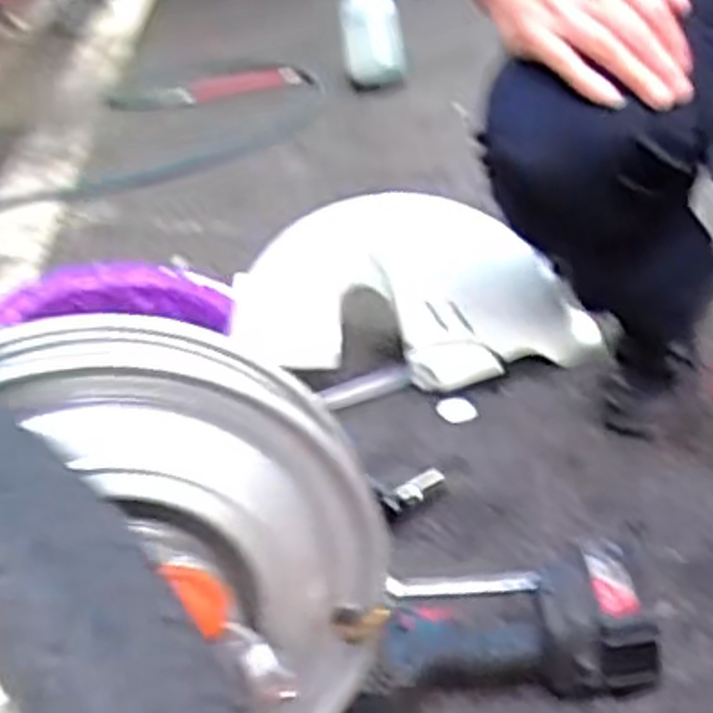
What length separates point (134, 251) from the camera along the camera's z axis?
1.783 m

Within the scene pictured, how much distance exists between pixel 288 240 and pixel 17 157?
3.532ft

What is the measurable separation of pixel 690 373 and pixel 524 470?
21.2cm

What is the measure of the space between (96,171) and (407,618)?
139.5 centimetres

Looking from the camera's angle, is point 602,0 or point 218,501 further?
point 602,0

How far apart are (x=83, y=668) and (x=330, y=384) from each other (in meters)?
0.868

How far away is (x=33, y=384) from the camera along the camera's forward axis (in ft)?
1.433

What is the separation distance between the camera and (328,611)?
51.4 cm

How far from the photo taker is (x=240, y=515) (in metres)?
0.479

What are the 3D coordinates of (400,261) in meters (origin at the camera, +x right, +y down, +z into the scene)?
(0.049, -0.100, 1.104)

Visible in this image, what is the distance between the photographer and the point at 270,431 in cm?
47.2

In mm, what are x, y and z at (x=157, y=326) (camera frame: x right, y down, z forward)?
(-91, -13, 482)

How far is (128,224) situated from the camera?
5.842 ft

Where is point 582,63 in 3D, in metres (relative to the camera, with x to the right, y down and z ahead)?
(0.148, -0.189, 0.665)

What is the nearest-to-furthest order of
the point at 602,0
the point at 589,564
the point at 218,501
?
the point at 218,501, the point at 602,0, the point at 589,564

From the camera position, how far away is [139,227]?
1.755 m

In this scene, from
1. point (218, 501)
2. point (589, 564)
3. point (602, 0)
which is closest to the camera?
point (218, 501)

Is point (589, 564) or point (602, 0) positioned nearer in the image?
point (602, 0)

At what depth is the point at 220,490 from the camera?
0.477m

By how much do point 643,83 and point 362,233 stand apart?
0.512m

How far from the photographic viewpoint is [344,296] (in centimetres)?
112.8

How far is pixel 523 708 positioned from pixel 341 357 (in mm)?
495
